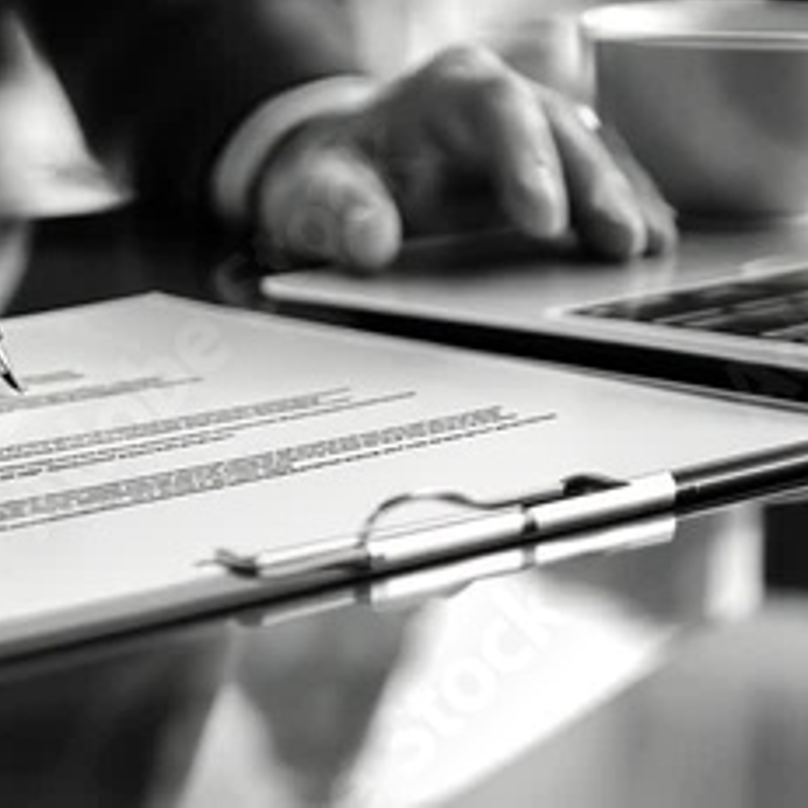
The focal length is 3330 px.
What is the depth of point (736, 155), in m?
0.941
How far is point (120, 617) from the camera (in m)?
0.593
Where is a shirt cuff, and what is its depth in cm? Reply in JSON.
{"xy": [274, 134], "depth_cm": 102.6}
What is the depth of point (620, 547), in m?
0.643
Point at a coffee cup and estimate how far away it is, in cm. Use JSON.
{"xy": [767, 103], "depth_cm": 92.7}
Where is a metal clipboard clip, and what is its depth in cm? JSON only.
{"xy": [463, 526], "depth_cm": 63.2}
